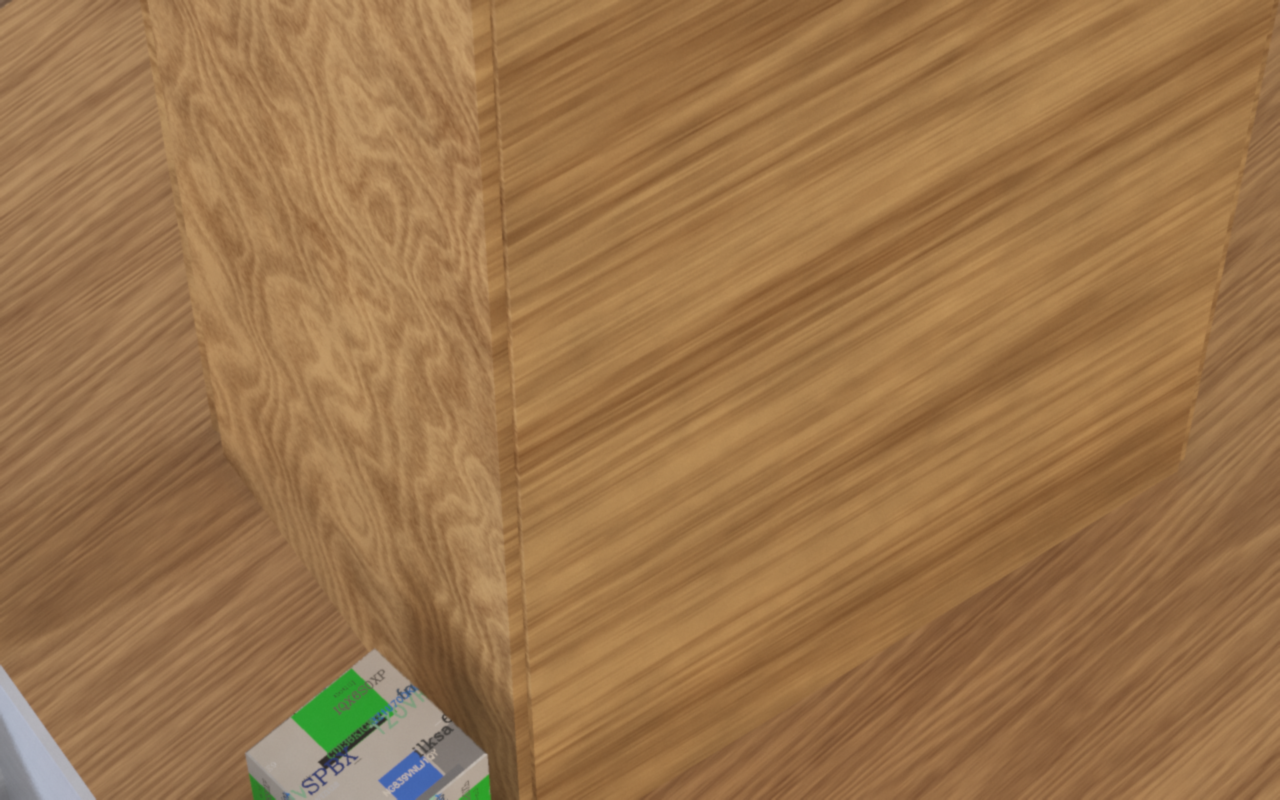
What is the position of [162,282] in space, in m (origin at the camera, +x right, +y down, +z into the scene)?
(-0.234, -0.058, 1.982)

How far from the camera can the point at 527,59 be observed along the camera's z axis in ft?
4.371

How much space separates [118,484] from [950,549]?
0.399 meters

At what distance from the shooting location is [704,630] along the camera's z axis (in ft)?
5.700

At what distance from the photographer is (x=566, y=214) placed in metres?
1.419

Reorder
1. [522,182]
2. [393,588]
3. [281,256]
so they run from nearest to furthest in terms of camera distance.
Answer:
[522,182]
[281,256]
[393,588]

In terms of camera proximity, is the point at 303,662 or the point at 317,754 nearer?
the point at 317,754

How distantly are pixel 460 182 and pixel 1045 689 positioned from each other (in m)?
0.562

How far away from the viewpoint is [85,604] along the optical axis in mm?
1883

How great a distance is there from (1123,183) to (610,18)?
382 millimetres

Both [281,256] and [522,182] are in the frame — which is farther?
[281,256]

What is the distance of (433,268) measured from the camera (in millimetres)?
1477

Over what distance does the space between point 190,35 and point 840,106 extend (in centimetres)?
28.6

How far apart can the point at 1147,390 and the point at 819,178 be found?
14.58 inches

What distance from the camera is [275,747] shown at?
1.692 meters

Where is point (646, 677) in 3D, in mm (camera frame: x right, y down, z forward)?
(3, 119, 1737)

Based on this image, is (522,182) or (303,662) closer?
(522,182)

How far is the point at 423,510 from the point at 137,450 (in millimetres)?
310

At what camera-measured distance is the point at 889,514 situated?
1.763 meters

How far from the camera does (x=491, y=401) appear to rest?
4.911ft

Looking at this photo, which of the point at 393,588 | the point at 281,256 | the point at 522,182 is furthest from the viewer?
the point at 393,588

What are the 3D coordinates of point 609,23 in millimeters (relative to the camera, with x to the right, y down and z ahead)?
(-10, -125, 1346)

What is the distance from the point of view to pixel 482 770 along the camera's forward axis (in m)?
1.698
